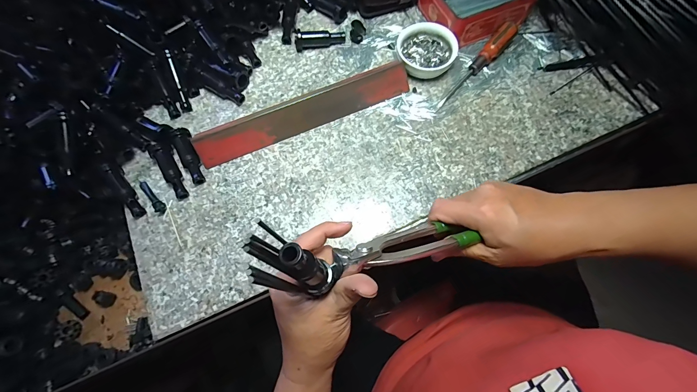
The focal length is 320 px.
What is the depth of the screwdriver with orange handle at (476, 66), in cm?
38.9
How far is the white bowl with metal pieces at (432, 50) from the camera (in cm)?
39.5
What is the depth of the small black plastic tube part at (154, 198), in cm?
34.7
